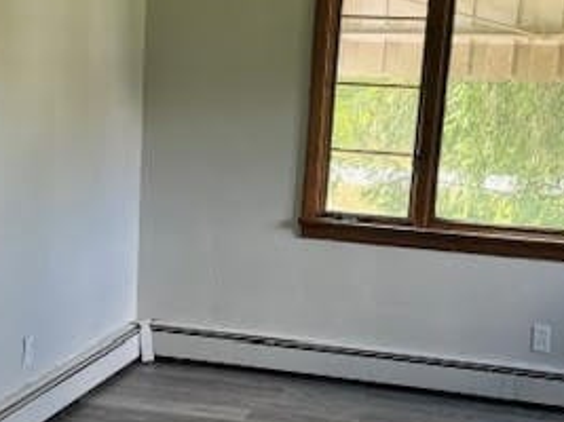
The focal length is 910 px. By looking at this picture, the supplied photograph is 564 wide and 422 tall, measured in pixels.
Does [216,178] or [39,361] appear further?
[216,178]

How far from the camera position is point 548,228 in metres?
4.28

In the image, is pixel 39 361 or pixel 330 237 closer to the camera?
pixel 39 361

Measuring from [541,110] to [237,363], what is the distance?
1.89 meters

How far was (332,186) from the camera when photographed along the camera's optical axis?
448cm

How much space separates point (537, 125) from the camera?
423 cm

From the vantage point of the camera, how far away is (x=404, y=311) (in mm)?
4424

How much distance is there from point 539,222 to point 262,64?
1500 millimetres

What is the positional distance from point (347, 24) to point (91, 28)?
3.94 feet

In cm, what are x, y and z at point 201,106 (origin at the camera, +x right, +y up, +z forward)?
(-40, 52, 454)

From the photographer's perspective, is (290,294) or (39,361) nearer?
(39,361)

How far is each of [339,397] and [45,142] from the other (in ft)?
5.86

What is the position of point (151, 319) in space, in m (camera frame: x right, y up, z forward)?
(-0.68, -0.56, 4.67)

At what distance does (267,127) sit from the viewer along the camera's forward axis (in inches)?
176

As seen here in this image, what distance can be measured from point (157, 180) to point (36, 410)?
146 centimetres

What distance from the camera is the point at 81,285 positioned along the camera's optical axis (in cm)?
406

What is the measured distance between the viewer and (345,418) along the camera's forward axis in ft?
13.1

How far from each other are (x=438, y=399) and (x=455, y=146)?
1.19 metres

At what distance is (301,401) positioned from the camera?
4.18 m

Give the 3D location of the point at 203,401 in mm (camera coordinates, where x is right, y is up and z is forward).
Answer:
(-353, -863, 4075)

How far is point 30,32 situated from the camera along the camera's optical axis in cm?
343
